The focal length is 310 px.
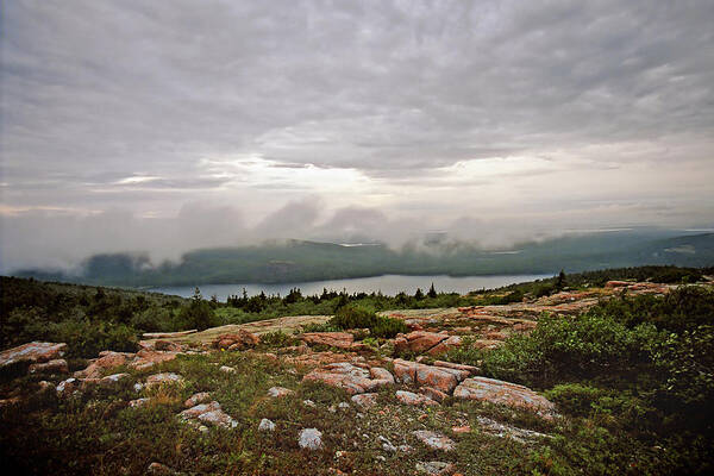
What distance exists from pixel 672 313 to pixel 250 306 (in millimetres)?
24682

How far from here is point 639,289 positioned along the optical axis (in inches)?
724

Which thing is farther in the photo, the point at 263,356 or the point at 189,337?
the point at 189,337

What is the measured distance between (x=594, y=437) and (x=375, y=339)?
25.5 ft

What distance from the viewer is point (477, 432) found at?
562 cm

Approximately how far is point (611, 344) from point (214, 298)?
97.0ft

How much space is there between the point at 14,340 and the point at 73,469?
1029 centimetres

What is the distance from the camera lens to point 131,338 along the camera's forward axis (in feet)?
34.2

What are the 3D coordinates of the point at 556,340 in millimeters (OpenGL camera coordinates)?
(5305, -2740, -8367)

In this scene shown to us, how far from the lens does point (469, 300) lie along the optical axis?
84.3ft

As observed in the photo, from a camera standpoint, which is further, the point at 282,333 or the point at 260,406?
the point at 282,333

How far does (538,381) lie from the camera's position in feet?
25.5

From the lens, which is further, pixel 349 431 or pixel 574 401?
pixel 574 401

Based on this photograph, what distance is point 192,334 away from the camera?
15055 millimetres

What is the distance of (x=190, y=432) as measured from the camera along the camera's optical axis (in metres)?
5.08

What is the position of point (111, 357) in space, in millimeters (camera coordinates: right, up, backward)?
(-6565, -3195, -8398)

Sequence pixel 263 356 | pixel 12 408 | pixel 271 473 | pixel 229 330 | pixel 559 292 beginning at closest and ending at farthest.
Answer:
pixel 271 473 < pixel 12 408 < pixel 263 356 < pixel 229 330 < pixel 559 292

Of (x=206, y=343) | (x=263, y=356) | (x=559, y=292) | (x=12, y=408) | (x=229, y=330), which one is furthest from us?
(x=559, y=292)

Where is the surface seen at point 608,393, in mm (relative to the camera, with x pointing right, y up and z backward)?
(5220, -3221, -6520)

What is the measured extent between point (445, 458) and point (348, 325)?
10.2 metres

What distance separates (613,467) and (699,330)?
482 centimetres

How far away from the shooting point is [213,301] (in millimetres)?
29453

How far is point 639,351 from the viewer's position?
737 centimetres
